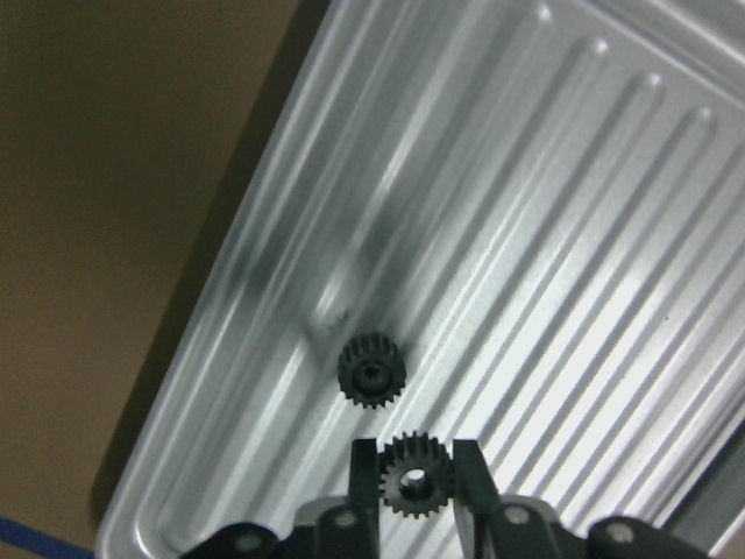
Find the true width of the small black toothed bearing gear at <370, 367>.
around 2.1 cm
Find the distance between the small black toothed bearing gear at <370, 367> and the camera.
around 16.9 cm
